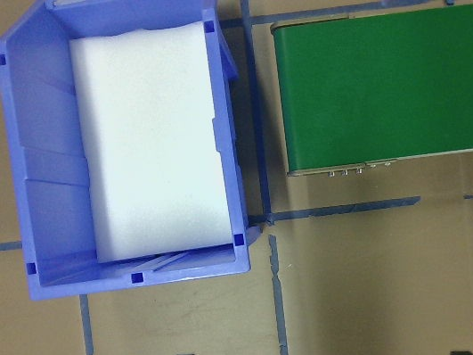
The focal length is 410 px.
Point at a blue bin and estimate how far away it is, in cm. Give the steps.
Position in the image: (50, 171)
Opposite edges: (10, 155), (233, 124)
Apparent size = √((233 − 10)² + (155 − 124)²) = 225 px
True size ≈ 21.2 cm
Depth = focal length × true size ÷ apparent size = 410 × 21.2 ÷ 225 = 38.6 cm
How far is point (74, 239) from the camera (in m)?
0.446
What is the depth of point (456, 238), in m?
0.492
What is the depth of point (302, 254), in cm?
50.0
